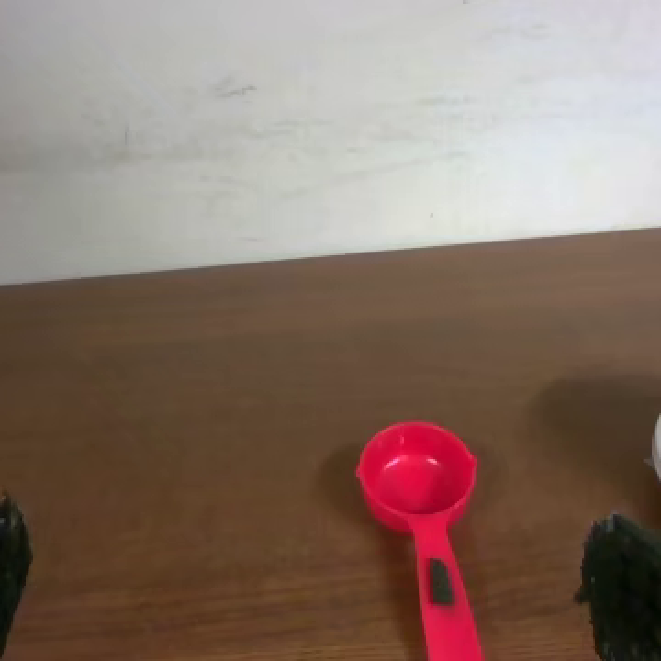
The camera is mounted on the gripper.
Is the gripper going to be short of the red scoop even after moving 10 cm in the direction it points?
Yes

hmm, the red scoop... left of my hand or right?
Right

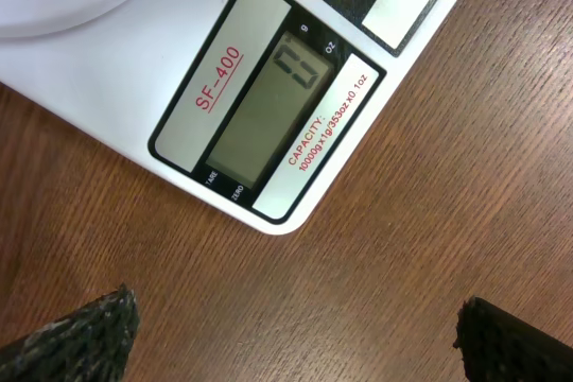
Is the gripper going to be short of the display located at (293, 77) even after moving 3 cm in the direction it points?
Yes

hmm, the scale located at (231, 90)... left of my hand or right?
Left

